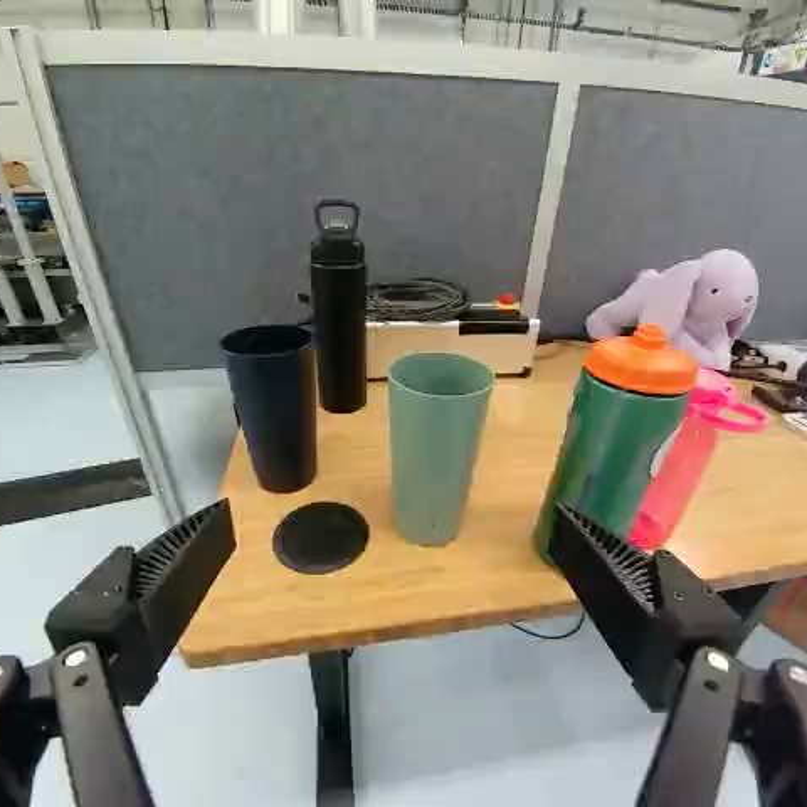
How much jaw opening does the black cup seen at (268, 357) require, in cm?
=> 7.6 centimetres
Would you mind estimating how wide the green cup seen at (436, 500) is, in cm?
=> 7.0 centimetres
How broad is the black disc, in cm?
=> 8.9 centimetres
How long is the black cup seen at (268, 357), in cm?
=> 17.7 centimetres
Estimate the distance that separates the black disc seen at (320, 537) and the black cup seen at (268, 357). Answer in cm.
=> 17.8 centimetres
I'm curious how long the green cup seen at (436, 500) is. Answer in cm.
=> 17.8 centimetres
